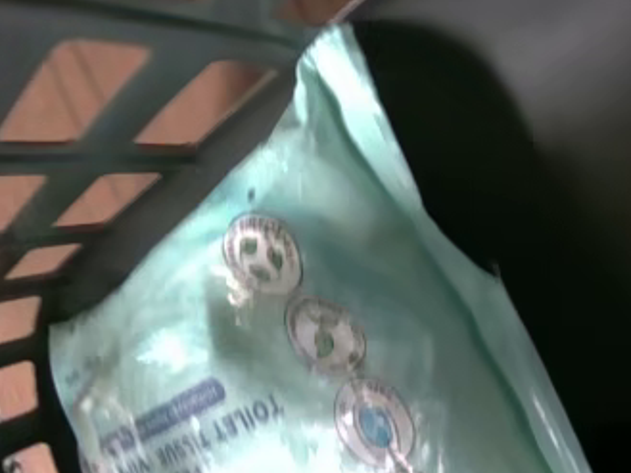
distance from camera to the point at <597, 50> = 7.7 cm
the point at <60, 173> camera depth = 10.2 cm
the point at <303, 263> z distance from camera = 9.4 cm
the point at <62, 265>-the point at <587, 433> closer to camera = the point at <587, 433>
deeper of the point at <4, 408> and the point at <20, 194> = the point at <4, 408>
